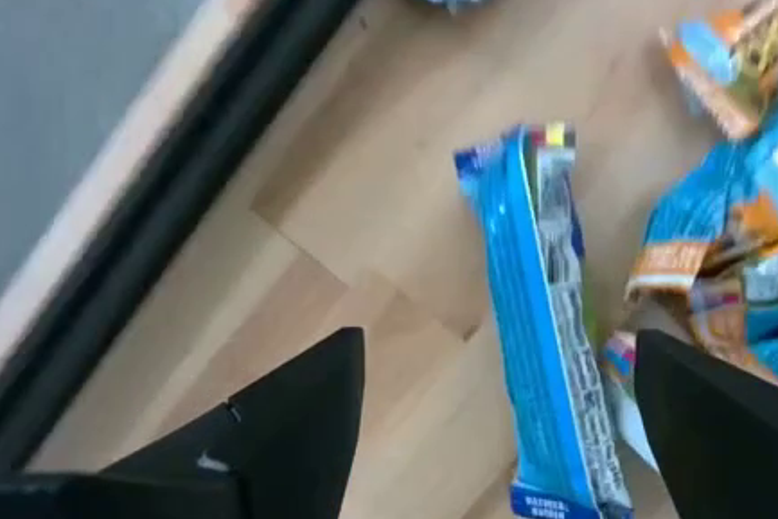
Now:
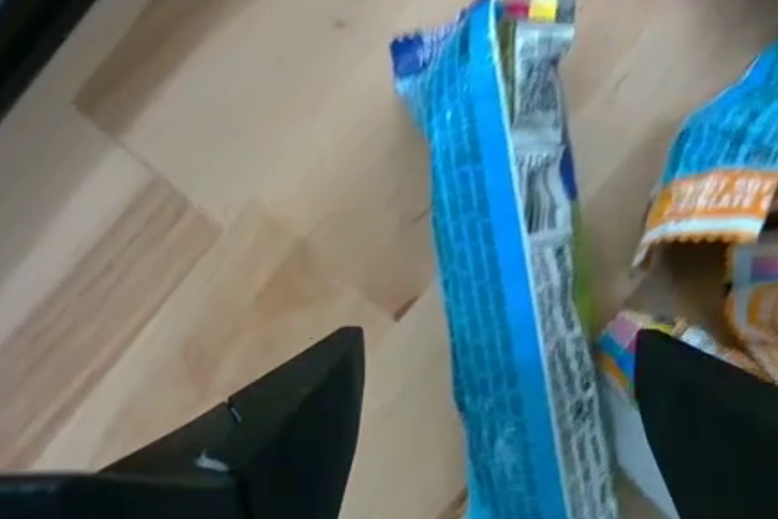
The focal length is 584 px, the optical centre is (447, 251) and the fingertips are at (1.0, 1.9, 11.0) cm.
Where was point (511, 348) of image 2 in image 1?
[542, 359]
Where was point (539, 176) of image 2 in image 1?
[557, 248]
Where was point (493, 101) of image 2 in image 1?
[524, 204]
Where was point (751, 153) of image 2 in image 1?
[693, 229]
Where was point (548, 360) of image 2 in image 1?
[567, 366]
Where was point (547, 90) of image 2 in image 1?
[558, 194]
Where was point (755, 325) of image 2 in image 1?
[717, 337]
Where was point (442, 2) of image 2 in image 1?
[489, 125]
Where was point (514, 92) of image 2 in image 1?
[537, 198]
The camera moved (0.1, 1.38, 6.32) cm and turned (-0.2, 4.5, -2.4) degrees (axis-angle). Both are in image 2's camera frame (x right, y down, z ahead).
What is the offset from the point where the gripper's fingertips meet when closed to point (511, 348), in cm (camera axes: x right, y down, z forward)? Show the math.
Match in image 1: (542, 359)
Lens distortion: small
Corrected for the turn = (542, 359) rotated by (0.2, -4.5, 2.4) degrees = (491, 359)
Shift in x = 491 − 511 = -20 px
Pixels from centre = 491 − 447 = 44 px
Depth = (focal length × move right − pixels from centre × move ahead) / shift = (584 × 0.1 − 44 × 6.32) / (-20) = (58.4 − 278.08) / (-20) = -219.68 / (-20) = 11.0 cm
Right of the camera = (x − centre x) × depth / focal length = (511 − 447) × 11.0 / 584 = 1.2 cm
Down from the camera = (y − centre y) × depth / focal length = (348 − 251) × 11.0 / 584 = 1.8 cm
From the fingertips = (right, down, depth) − fingertips = (1.2, 1.8, 11.0) − (1.0, 1.9, 11.0) = (0.2, -0.1, 0.0) cm
Between the fingers? yes
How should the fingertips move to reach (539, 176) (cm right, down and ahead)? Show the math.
Match in image 1: (557, 248)
Lens distortion: small
Corrected for the turn = (557, 248) rotated by (0.2, -4.5, 2.4) degrees = (510, 250)
Shift in y = 250 − 176 = 74 px
Pixels from centre = 250 − 251 = -1 px
Depth = (focal length × move down − pixels from centre × move ahead) / shift = (584 × 1.38 − (-1) × 6.32) / 74 = (805.92 − (-6.32)) / 74 = 812.24 / 74 = 11.0 cm
Right of the camera = (x − centre x) × depth / focal length = (539 − 447) × 11.0 / 584 = 1.7 cm
Down from the camera = (y − centre y) × depth / focal length = (176 − 251) × 11.0 / 584 = -1.4 cm
From the fingertips = (right, down, depth) − fingertips = (1.7, -1.4, 11.0) − (1.0, 1.9, 11.0) = (0.7, -3.3, 0.0) cm
Between the fingers? no
